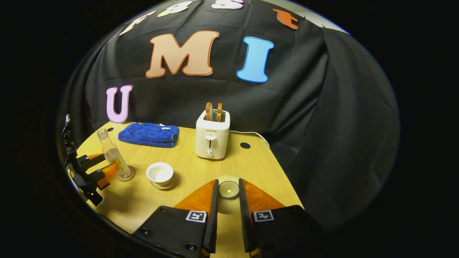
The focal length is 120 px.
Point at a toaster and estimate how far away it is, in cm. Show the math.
Location: (212, 130)
Edges: (195, 128), (228, 132)
Span in pixels = sqrt((228 - 195)^2 + (132 - 128)^2) = 33 px
True span: about 11.5 cm
Depth = focal length * true span / span in pixels = 120 * 11.5 / 33 = 41.8 cm
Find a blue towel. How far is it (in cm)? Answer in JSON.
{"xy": [150, 134], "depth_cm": 47.4}
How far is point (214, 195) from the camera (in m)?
0.102
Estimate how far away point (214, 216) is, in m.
0.067
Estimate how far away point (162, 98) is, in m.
0.553
